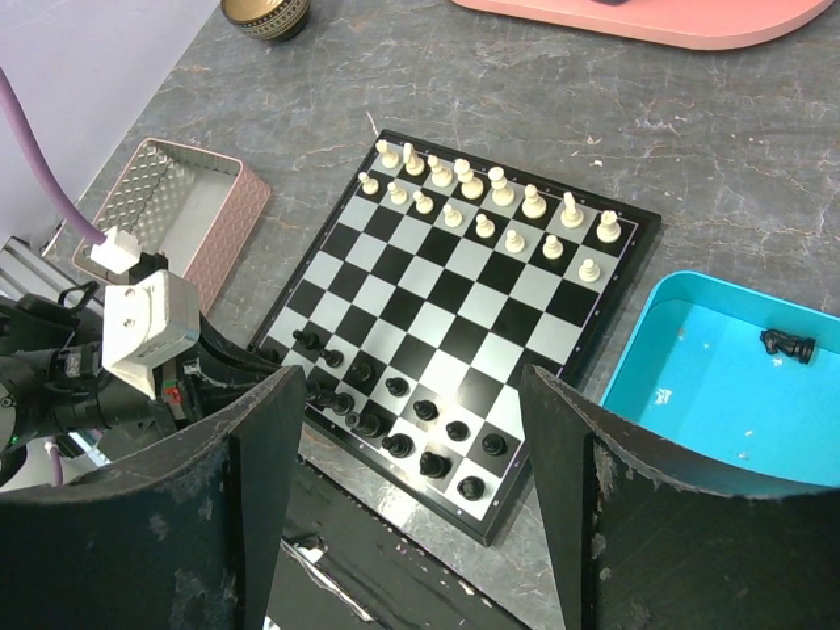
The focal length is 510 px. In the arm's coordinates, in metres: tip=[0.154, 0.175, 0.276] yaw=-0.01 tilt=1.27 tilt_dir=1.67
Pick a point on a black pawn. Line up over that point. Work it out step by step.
Black pawn: at (470, 488)
Where the gripper would land: (534, 459)
Gap right in the image: about -0.044 m
Gap up in the image: about -0.020 m
Image right, in the arm's axes = (cos(yaw), sin(yaw)) = (cos(-0.01), sin(-0.01)) = (1.000, -0.010)
Image up, in the arm's axes = (-sin(yaw), cos(yaw)) = (0.010, 1.000)
Move = gap right * image right + gap up * image up = -0.044 * (1.000, -0.010) + (-0.020) * (0.010, 1.000) = (-0.044, -0.020) m
Target = tip + move = (0.154, 0.175) + (-0.044, -0.020) = (0.110, 0.155) m
Distance to move = sqrt((-0.044)^2 + (-0.020)^2) = 0.048 m
Lined up before the move (within 0.02 m)? 0.048 >= 0.02, so no
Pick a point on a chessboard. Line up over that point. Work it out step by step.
Chessboard: at (456, 272)
Where the gripper would land: (534, 459)
Gap right in the image: about -0.049 m
Gap up in the image: about 0.155 m
Image right, in the arm's axes = (cos(yaw), sin(yaw)) = (cos(-0.01), sin(-0.01)) = (1.000, -0.010)
Image up, in the arm's axes = (-sin(yaw), cos(yaw)) = (0.010, 1.000)
Move = gap right * image right + gap up * image up = -0.049 * (1.000, -0.010) + 0.155 * (0.010, 1.000) = (-0.047, 0.155) m
Target = tip + move = (0.154, 0.175) + (-0.047, 0.155) = (0.107, 0.330) m
Distance to move = sqrt((-0.047)^2 + 0.155^2) = 0.162 m
Lined up before the move (within 0.02 m)? 0.162 >= 0.02, so no
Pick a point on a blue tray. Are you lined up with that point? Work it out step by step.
Blue tray: at (698, 379)
Where the gripper would land: (534, 459)
Gap right in the image: about 0.121 m
Gap up in the image: about 0.048 m
Image right, in the arm's axes = (cos(yaw), sin(yaw)) = (cos(-0.01), sin(-0.01)) = (1.000, -0.010)
Image up, in the arm's axes = (-sin(yaw), cos(yaw)) = (0.010, 1.000)
Move = gap right * image right + gap up * image up = 0.121 * (1.000, -0.010) + 0.048 * (0.010, 1.000) = (0.121, 0.047) m
Target = tip + move = (0.154, 0.175) + (0.121, 0.047) = (0.275, 0.222) m
Distance to move = sqrt(0.121^2 + 0.047^2) = 0.130 m
Lined up (within 0.02 m)? 0.130 >= 0.02, so no
